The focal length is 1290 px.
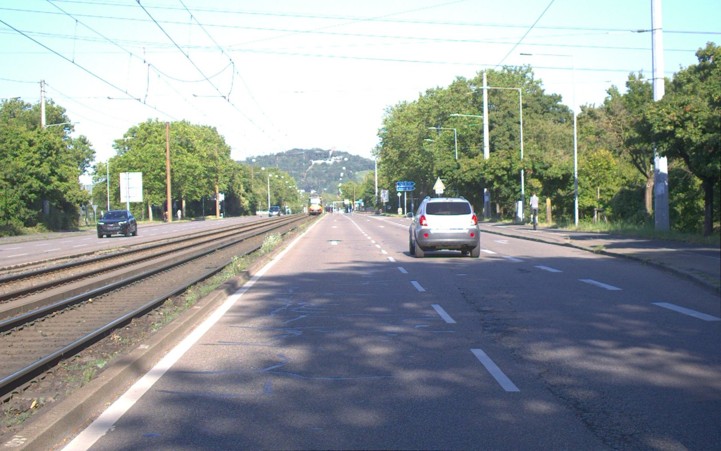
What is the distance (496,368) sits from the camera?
12.3m

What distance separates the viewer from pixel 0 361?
46.8 feet

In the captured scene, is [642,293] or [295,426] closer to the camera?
[295,426]

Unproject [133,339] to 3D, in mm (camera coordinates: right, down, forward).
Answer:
(-2722, 1425, 15559)

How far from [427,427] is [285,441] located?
3.72 feet

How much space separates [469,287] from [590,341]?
932 cm

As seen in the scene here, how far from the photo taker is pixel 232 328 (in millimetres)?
16183

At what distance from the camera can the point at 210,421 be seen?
367 inches

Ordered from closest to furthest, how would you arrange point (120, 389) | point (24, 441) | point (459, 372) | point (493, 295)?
point (24, 441) < point (120, 389) < point (459, 372) < point (493, 295)

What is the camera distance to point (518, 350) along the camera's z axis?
13.8 m

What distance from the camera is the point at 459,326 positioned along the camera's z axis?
54.1 feet

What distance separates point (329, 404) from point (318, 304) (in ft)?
31.7

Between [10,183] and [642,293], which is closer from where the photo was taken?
[642,293]

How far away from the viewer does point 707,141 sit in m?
39.4

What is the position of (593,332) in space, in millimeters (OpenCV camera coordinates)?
(2805, 1322, 15335)

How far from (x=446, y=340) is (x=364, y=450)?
6.55 meters

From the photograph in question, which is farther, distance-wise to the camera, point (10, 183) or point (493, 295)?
point (10, 183)

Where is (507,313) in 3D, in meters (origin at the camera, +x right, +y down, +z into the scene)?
(2.12, 1.31, 18.29)

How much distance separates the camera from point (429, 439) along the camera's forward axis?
863 cm

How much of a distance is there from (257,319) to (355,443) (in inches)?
359

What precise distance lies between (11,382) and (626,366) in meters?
5.99

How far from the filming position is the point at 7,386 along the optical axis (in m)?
12.3

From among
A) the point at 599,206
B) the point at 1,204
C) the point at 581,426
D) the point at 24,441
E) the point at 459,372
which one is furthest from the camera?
the point at 1,204
